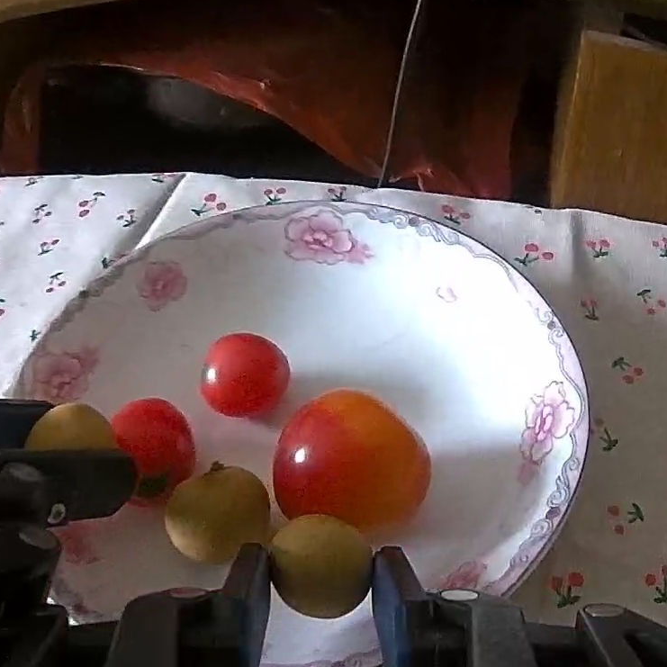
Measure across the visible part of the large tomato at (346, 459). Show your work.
Actual span ≈ 4.2 cm
Edges: (276, 444), (430, 478)
Span in pixels = √((430 - 276)² + (478 - 444)²) = 158 px
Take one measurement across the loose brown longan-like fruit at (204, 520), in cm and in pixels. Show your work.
Actual span ≈ 3.1 cm
Edges: (168, 538), (267, 490)
Span in pixels = √((267 - 168)² + (538 - 490)²) = 110 px
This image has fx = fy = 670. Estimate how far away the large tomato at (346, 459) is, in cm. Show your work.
Distance from the camera = focal length × actual span / span in pixels = 670 × 4.2 / 158 = 17.8 cm
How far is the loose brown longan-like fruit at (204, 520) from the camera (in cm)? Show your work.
Distance from the camera = focal length × actual span / span in pixels = 670 × 3.1 / 110 = 18.9 cm
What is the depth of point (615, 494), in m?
0.20
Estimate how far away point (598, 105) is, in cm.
25.2
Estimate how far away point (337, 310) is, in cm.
25.1
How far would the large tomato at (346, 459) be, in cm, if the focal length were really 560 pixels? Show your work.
Distance from the camera = focal length × actual span / span in pixels = 560 × 4.2 / 158 = 14.9 cm
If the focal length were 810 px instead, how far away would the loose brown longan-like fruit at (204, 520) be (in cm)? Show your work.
Distance from the camera = focal length × actual span / span in pixels = 810 × 3.1 / 110 = 22.8 cm
